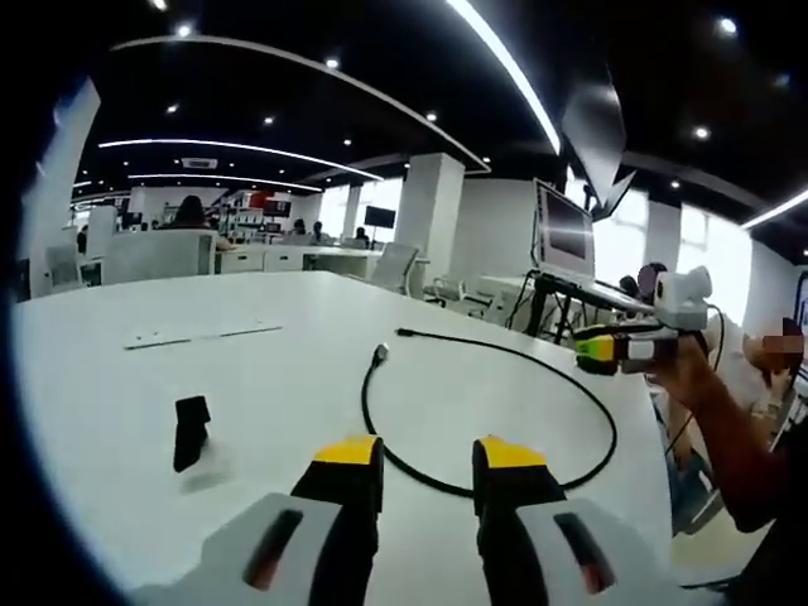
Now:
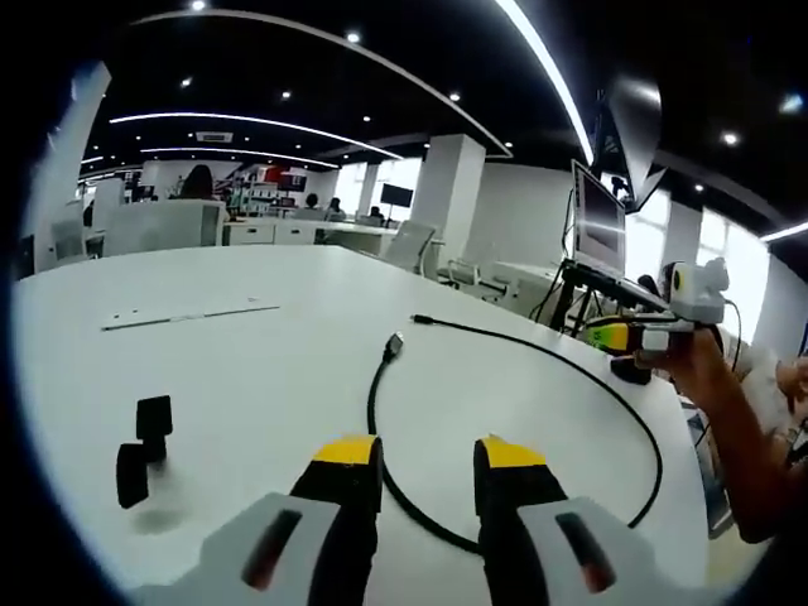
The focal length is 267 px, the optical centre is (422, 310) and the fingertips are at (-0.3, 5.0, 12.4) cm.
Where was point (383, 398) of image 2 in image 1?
[375, 397]
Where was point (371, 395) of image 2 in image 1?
[363, 396]
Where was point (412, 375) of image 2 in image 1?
[401, 380]
